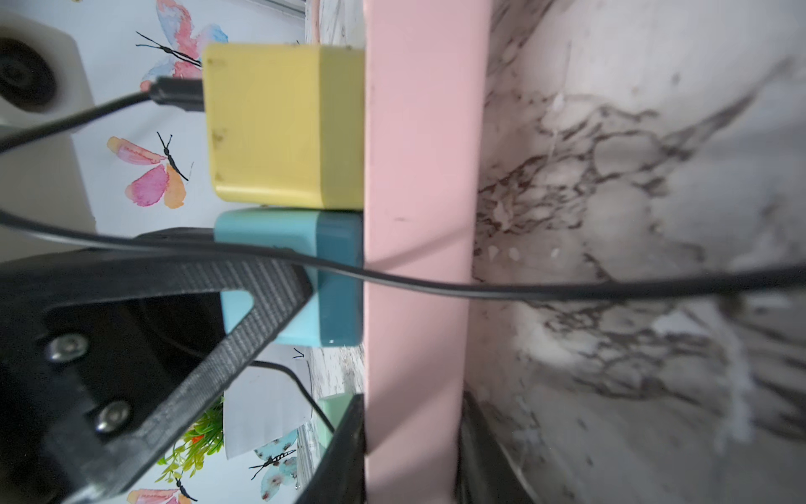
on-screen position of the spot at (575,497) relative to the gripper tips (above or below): Below
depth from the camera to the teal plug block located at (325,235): 8.0 centimeters
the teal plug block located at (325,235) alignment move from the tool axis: Left by 2.3 centimeters / up by 5.6 centimeters
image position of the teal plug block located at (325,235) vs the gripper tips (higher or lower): Higher
